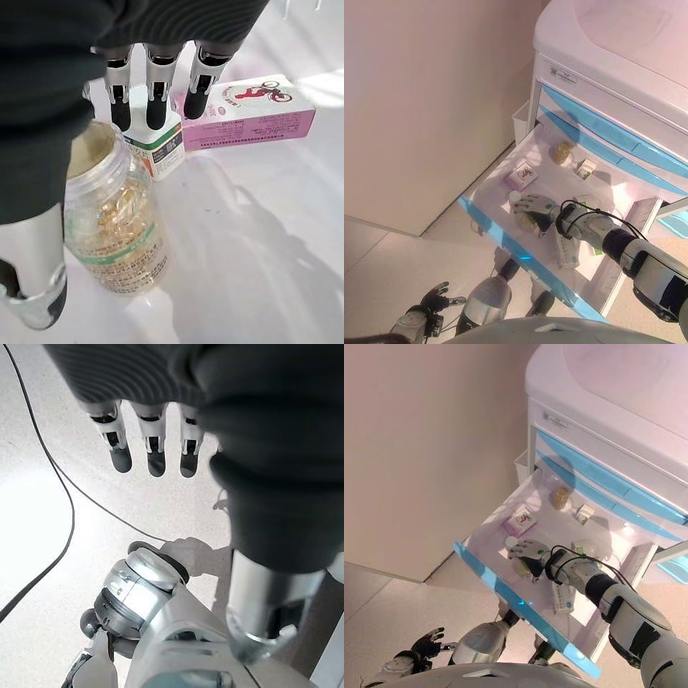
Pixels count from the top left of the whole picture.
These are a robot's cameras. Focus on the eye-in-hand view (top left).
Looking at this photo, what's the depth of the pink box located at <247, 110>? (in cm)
~21.2 centimeters
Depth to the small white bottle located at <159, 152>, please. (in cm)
~18.6 centimeters
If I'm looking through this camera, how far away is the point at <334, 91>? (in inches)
~9.7 inches
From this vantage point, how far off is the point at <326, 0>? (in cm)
~23.2 centimeters
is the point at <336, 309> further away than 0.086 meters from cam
yes
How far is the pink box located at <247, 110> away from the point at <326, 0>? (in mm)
~129 millimeters
